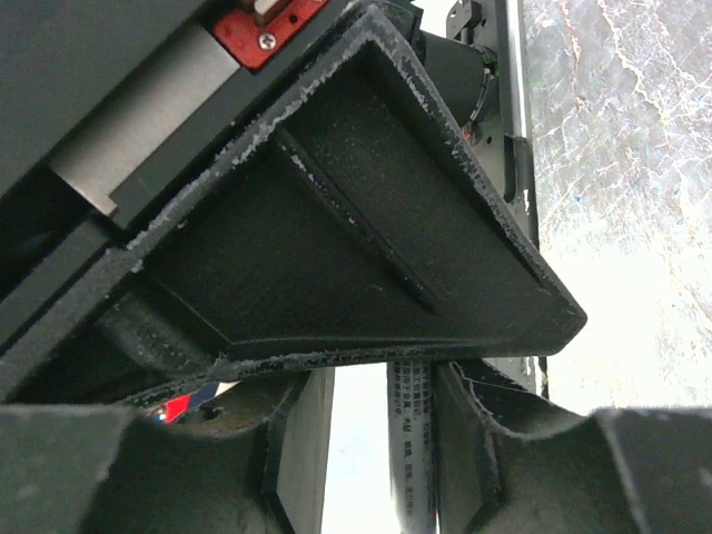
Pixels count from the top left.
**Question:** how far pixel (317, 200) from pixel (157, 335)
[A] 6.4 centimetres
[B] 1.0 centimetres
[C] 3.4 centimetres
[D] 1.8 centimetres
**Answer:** [C]

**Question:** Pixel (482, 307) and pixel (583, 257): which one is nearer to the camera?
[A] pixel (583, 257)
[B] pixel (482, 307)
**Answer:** [B]

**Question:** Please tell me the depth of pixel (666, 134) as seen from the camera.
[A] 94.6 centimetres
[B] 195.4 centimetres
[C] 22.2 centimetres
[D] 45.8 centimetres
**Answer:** [C]

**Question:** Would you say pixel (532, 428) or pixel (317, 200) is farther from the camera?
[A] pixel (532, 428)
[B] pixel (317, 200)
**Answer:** [B]

